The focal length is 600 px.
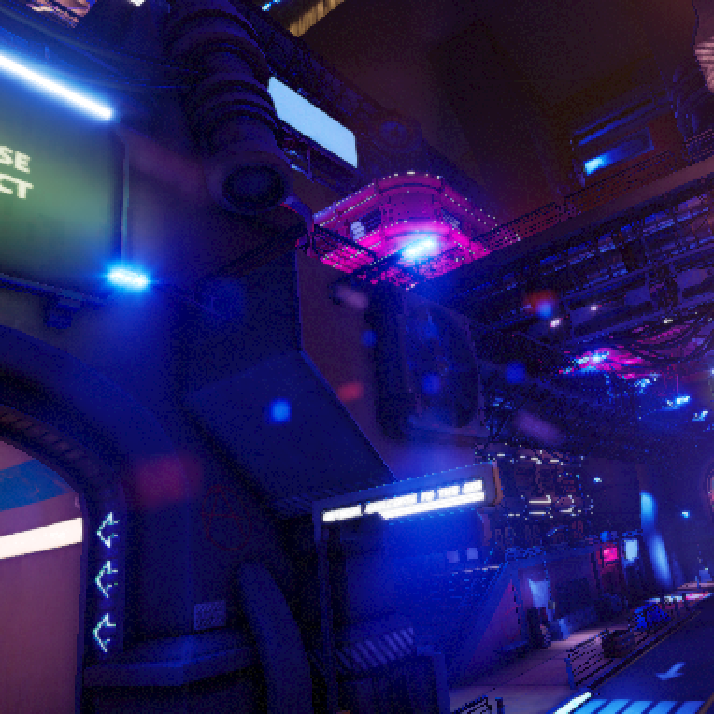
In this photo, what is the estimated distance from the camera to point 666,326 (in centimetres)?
2603

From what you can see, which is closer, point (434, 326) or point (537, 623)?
point (434, 326)

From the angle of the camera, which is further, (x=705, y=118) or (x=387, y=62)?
(x=387, y=62)

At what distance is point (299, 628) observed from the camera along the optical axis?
17.9m

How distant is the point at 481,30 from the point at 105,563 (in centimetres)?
7603

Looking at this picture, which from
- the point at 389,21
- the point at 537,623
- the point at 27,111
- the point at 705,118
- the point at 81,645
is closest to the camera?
the point at 27,111

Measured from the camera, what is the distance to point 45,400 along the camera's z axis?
17.7 metres

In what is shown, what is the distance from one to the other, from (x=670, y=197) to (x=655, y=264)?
2904mm

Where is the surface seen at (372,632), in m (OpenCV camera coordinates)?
(0.56, 7.92, 17.35)

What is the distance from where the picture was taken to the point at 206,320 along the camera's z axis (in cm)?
1755

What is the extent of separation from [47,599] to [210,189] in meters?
14.8

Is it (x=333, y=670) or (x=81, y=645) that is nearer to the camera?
(x=333, y=670)

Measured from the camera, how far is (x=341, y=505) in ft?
48.8

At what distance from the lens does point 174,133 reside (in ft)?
64.3

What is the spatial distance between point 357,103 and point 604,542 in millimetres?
44403

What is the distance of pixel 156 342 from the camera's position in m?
17.7

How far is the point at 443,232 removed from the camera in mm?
50605

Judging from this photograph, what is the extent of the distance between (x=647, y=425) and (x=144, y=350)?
1385 inches

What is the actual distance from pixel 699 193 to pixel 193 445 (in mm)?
22325

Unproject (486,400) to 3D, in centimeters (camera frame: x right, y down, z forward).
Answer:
(520, 171, 2303)

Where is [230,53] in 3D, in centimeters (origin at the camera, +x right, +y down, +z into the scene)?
(-411, -1029, 2086)

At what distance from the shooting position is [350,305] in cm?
1647

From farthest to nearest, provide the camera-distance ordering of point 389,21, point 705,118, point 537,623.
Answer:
point 389,21
point 705,118
point 537,623
